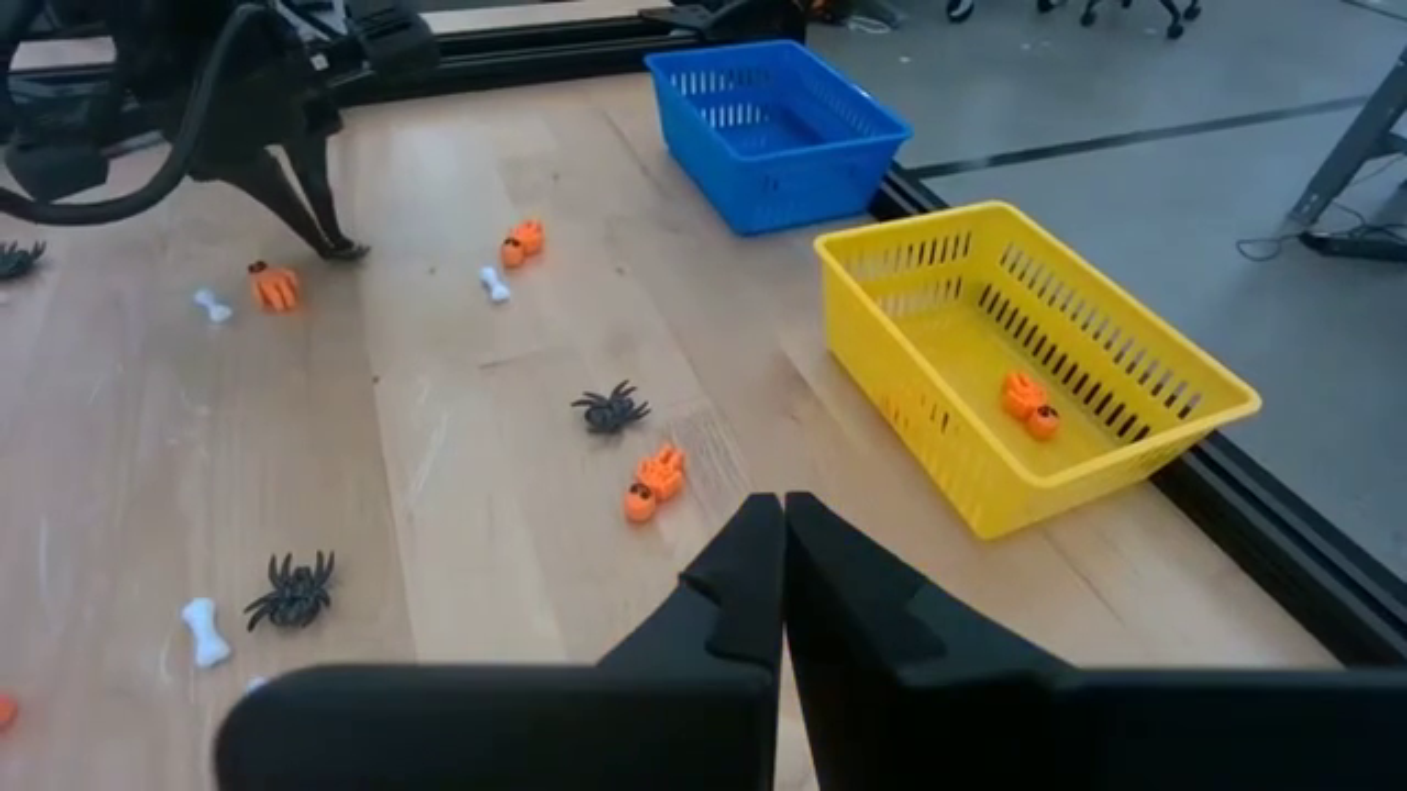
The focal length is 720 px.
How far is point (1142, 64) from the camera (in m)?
3.030
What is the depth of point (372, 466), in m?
0.295
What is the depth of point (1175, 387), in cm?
28.5
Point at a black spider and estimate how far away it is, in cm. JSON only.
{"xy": [295, 600], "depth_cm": 24.9}
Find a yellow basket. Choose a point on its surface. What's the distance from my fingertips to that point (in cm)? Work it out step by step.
Where the fingertips would meet: at (779, 520), depth ≈ 10.9 cm
Yellow basket: at (964, 299), depth ≈ 37.7 cm
Forward = object depth − fingertip depth = 37.7 − 10.9 = 26.8 cm
Right of the fingertips ≈ 12.3 cm
Down from the fingertips ≈ -7.1 cm
Distance = √(forward² + right² + down²) = √(26.8² + 12.3² + (-7.1)²) = 30.3 cm
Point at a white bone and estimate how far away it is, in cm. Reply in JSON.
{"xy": [198, 614], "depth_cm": 24.3}
